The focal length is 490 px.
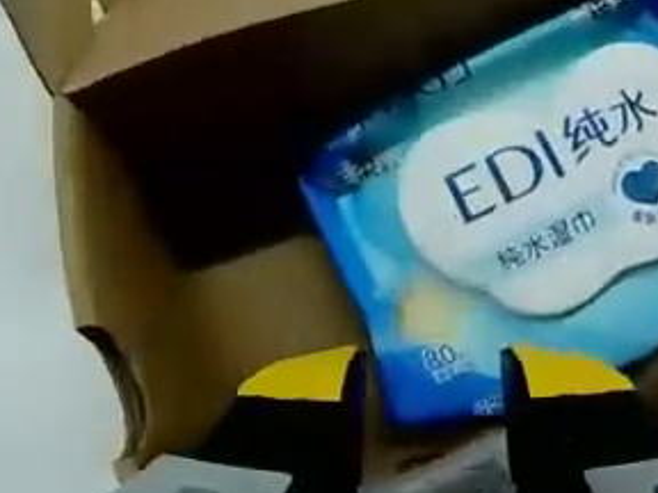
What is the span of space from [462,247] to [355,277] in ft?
0.116

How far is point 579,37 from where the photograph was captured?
0.441ft

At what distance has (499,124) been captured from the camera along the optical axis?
14.3 cm

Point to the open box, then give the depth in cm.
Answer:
(147, 51), 12.0 cm

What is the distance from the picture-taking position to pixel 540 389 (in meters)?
0.092

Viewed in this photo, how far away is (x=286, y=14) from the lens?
11.7cm

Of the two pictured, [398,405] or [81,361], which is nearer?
[398,405]

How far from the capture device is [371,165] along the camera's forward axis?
157 mm

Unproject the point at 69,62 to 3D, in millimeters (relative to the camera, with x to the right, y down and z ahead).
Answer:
(-82, -49, 126)

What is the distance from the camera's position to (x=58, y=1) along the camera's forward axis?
12.4cm

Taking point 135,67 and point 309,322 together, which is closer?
point 135,67

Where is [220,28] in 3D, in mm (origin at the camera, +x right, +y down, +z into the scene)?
(-31, -56, 118)

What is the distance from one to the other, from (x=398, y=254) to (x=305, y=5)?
8.0 cm

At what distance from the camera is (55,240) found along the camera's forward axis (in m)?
0.202

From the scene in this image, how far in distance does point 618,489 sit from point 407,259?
10.1cm

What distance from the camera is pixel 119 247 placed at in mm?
123

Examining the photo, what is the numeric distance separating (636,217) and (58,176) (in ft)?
0.535
